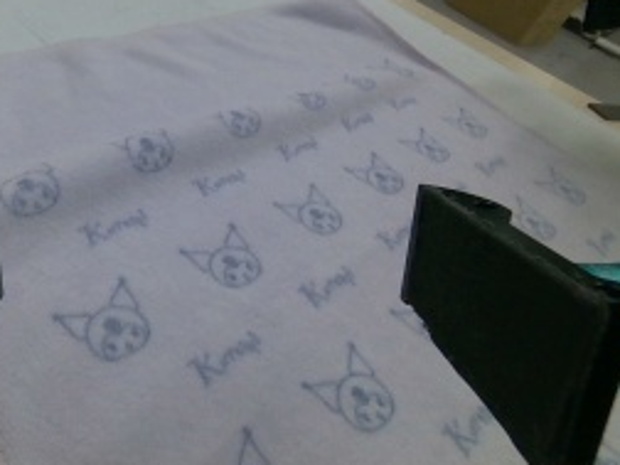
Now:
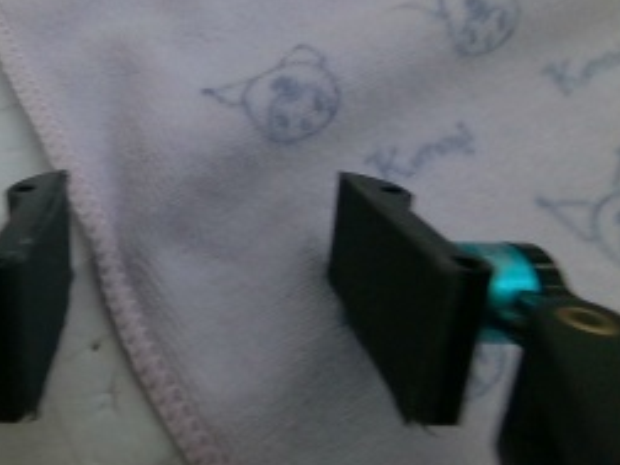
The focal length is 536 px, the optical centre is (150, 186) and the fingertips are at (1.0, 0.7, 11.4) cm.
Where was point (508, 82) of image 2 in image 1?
[170, 188]
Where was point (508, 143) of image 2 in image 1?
[167, 221]
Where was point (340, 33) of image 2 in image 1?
[67, 157]
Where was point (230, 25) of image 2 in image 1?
[1, 152]
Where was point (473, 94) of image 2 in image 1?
[149, 194]
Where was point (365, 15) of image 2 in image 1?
[89, 150]
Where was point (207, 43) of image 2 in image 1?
out of view
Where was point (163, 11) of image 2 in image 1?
out of view
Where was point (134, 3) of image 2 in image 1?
out of view
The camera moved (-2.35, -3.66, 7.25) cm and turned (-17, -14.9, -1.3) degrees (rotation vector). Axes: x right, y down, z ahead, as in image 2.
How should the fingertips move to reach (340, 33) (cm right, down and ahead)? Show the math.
In image 1: (67, 157)
Lens distortion: small
Without the rotation = (67, 157) rotated by (17, 14.9, 1.3) degrees = (210, -11)
Disparity in x = 210 - 340 = -130 px
Pixels from centre = 210 - 150 = 60 px
Depth = (focal length * move right - pixels from centre * move ahead) / disparity = (536 * (-2.35) - 60 * 7.25) / (-130) = (-1259.6 - 435) / (-130) = -1694.6 / (-130) = 13.0 cm
Right of the camera = (x - centre x) * depth / focal length = (340 - 150) * 13.0 / 536 = 4.6 cm
Down from the camera = (y - centre y) * depth / focal length = (33 - 186) * 13.0 / 536 = -3.7 cm
Offset = (right, down, depth) - fingertips = (4.6, -3.7, 13.0) - (1.0, 0.7, 11.4) = (3.6, -4.4, 1.6) cm
Between the fingers? no
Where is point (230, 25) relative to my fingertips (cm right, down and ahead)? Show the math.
In image 1: (1, 152)
Lens distortion: small
Without the rotation = (1, 152) rotated by (17, 14.9, 1.3) degrees = (143, -14)
Disparity in x = 143 - 230 = -87 px
Pixels from centre = 143 - 150 = -7 px
Depth = (focal length * move right - pixels from centre * move ahead) / disparity = (536 * (-2.35) - (-7) * 7.25) / (-87) = (-1259.6 - (-50.75)) / (-87) = -1208.85 / (-87) = 13.9 cm
Right of the camera = (x - centre x) * depth / focal length = (230 - 150) * 13.9 / 536 = 2.1 cm
Down from the camera = (y - centre y) * depth / focal length = (25 - 186) * 13.9 / 536 = -4.2 cm
Offset = (right, down, depth) - fingertips = (2.1, -4.2, 13.9) - (1.0, 0.7, 11.4) = (1.1, -4.9, 2.5) cm
Between the fingers? no
